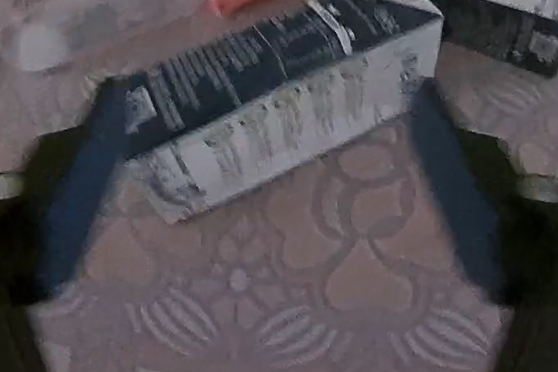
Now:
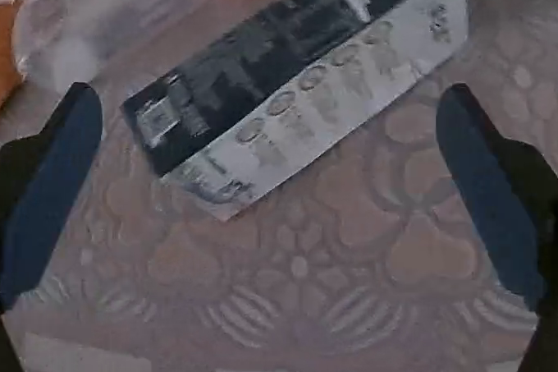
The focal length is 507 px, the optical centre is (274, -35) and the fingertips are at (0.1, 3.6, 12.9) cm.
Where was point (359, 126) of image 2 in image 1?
[315, 156]
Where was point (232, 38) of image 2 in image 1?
[216, 48]
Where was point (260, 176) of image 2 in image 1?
[216, 184]
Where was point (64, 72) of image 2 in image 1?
[30, 55]
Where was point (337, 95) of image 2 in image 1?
[304, 121]
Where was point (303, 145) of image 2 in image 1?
[261, 163]
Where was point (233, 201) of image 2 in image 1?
[184, 205]
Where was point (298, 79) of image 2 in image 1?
[274, 95]
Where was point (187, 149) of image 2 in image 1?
[160, 139]
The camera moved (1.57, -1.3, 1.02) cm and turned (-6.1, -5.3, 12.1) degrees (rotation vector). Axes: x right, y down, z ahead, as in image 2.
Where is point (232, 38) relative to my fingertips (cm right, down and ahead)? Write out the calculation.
Same point in image 1: (216, 48)
Lens distortion: small
Without the rotation = (216, 48) rotated by (6.1, 5.3, -12.1) degrees = (276, -1)
Disparity in x = 276 - 232 = 44 px
Pixels from centre = 276 - 274 = 2 px
Depth = (focal length × move right - pixels from centre × move ahead) / disparity = (507 × 1.57 - 2 × 1.02) / 44 = (795.99 - 2.04) / 44 = 793.95 / 44 = 18.0 cm
Right of the camera = (x - centre x) × depth / focal length = (232 - 274) × 18.0 / 507 = -1.5 cm
Down from the camera = (y - centre y) × depth / focal length = (38 - (-35)) × 18.0 / 507 = 2.6 cm
Offset = (right, down, depth) - fingertips = (-1.5, 2.6, 18.0) - (0.1, 3.6, 12.9) = (-1.6, -1.0, 5.1) cm
Would the fingertips close on that exact spot? no
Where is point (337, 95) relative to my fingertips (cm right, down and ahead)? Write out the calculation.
Same point in image 1: (304, 121)
Lens distortion: small
Without the rotation = (304, 121) rotated by (6.1, 5.3, -12.1) degrees = (376, 51)
Disparity in y = 51 - 95 = -44 px
Pixels from centre = 51 - (-35) = 86 px
Depth = (focal length × move down - pixels from centre × move ahead) / disparity = (507 × (-1.3) - 86 × 1.02) / (-44) = (-659.1 - 87.72) / (-44) = -746.82 / (-44) = 17.0 cm
Right of the camera ≈ 2.2 cm
Down from the camera ≈ 4.5 cm
Offset = (right, down, depth) - fingertips = (2.2, 4.5, 17.0) - (0.1, 3.6, 12.9) = (2.1, 0.9, 4.1) cm
Would the fingertips close on that exact spot? no
